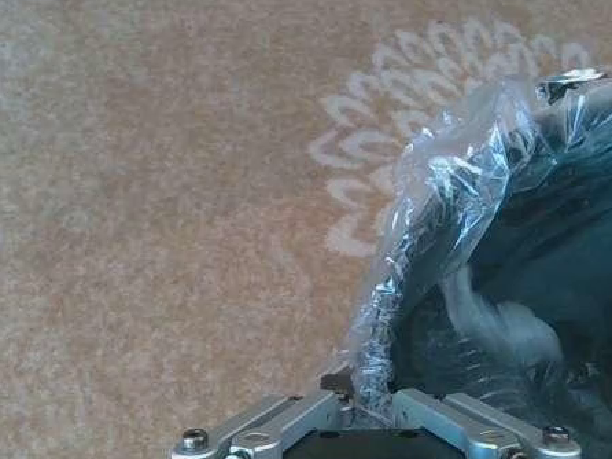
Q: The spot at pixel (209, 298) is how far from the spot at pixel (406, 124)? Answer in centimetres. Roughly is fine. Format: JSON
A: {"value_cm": 27}
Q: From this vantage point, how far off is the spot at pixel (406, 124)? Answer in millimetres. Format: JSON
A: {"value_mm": 561}
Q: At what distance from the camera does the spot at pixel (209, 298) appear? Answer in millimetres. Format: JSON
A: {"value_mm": 448}
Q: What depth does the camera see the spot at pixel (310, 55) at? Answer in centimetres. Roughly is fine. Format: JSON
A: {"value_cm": 58}
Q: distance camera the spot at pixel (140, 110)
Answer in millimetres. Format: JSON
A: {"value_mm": 519}
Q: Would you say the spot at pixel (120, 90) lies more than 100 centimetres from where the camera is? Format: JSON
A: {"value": false}
